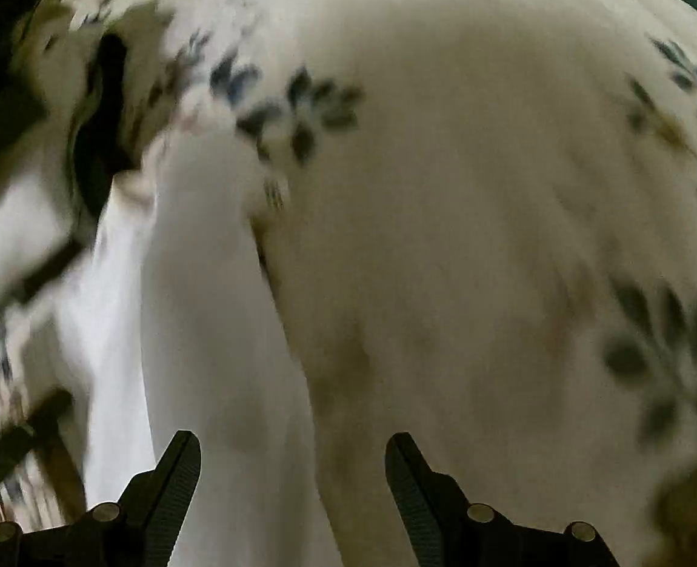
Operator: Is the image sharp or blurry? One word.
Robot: Blurry
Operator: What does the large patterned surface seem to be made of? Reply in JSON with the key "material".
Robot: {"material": "fabric"}
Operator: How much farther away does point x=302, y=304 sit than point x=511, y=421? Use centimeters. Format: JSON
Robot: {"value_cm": 3.5}
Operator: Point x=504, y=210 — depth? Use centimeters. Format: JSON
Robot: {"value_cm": 15.9}
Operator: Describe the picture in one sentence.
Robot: A dark two-fingered gripper hovers over a plain white cloth-like item lying on cream fabric with a leaf print, with some dark items at the left edge.
